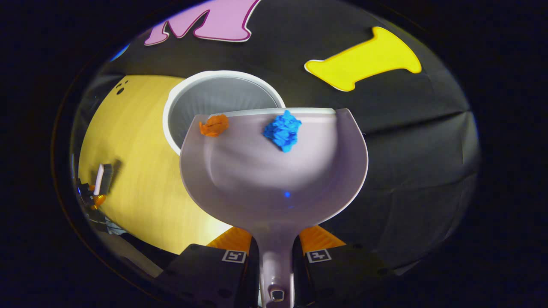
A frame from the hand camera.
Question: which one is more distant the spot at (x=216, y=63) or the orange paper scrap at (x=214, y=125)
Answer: the spot at (x=216, y=63)

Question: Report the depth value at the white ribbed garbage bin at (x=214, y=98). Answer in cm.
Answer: approximately 29.8 cm

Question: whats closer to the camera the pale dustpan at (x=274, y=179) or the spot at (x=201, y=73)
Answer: the pale dustpan at (x=274, y=179)

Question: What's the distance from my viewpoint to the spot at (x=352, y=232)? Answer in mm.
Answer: approximately 533 mm

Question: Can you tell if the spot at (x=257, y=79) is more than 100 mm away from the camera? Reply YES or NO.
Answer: YES

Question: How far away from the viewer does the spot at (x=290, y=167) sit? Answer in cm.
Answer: approximately 16.3 cm

